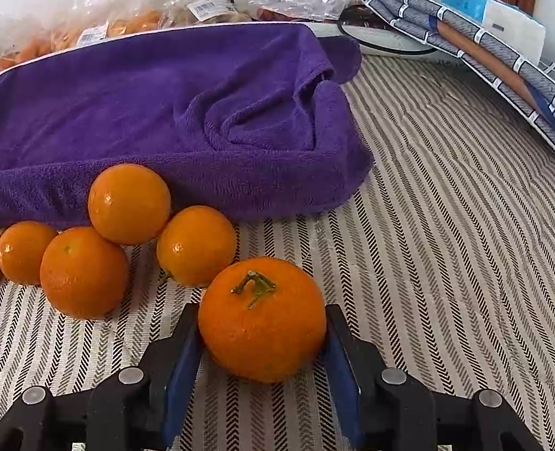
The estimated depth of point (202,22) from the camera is 310 millimetres.
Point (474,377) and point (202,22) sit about 383 millimetres from each other.
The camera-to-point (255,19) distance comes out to 328 millimetres.
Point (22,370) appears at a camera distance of 104 millimetres.
